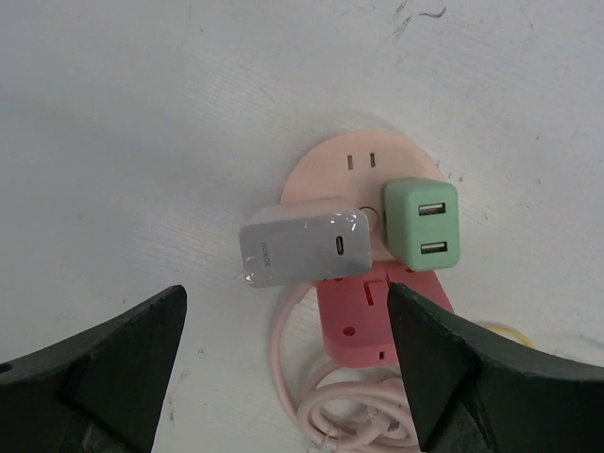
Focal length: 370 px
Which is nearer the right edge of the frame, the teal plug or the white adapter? the teal plug
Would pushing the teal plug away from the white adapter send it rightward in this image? yes
